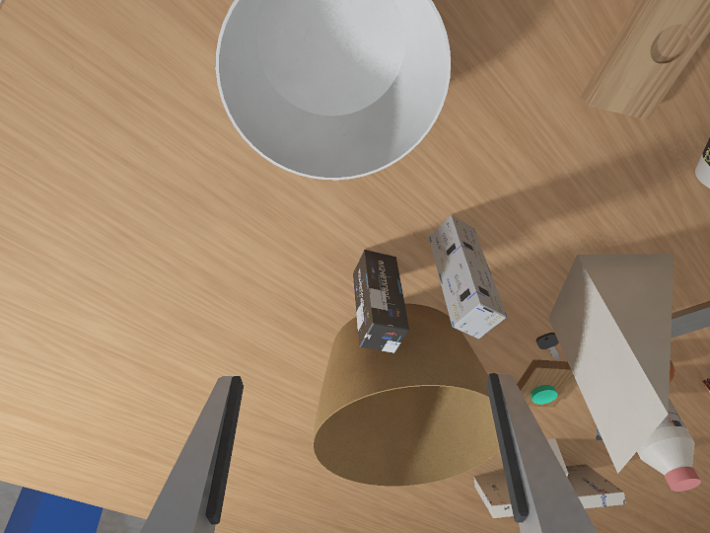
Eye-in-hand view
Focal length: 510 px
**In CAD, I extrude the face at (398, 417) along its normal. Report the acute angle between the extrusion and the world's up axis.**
77 degrees

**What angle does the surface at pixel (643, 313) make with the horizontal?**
90 degrees

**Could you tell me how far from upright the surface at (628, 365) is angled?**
0 degrees

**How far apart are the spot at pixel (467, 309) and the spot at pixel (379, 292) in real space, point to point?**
8.1 cm

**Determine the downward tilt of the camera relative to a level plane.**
47 degrees

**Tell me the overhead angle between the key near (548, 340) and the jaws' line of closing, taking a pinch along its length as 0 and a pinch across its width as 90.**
61 degrees

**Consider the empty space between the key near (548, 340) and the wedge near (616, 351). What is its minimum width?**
2.3 cm

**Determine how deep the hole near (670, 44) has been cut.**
0.4 cm

